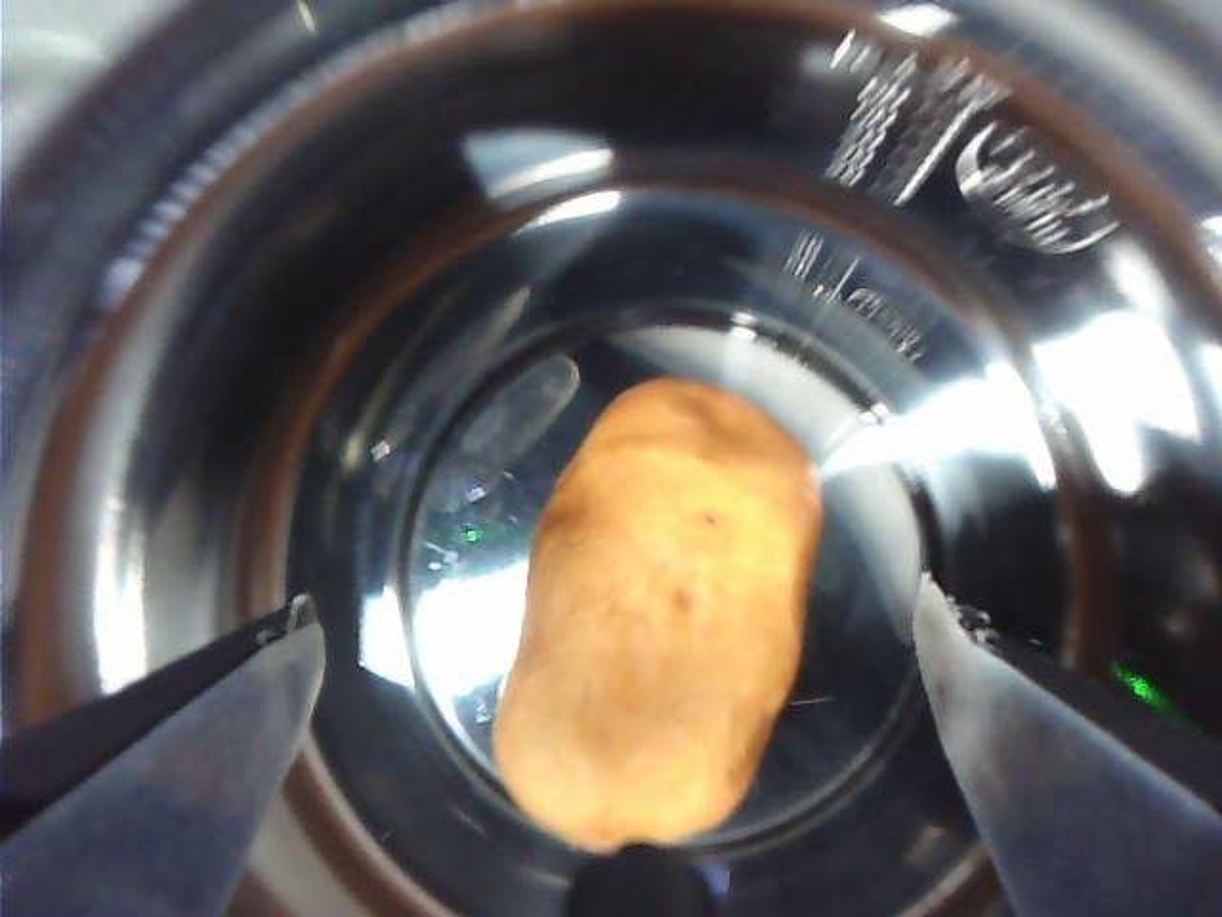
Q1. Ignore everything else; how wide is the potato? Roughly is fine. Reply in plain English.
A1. Edge to edge, the potato spans 5 cm.

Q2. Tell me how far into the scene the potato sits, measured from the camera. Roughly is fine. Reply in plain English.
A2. By my estimate, the potato is 15 cm from the camera.

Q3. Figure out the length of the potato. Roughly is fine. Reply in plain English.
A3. End to end, the potato spans about 9 cm.

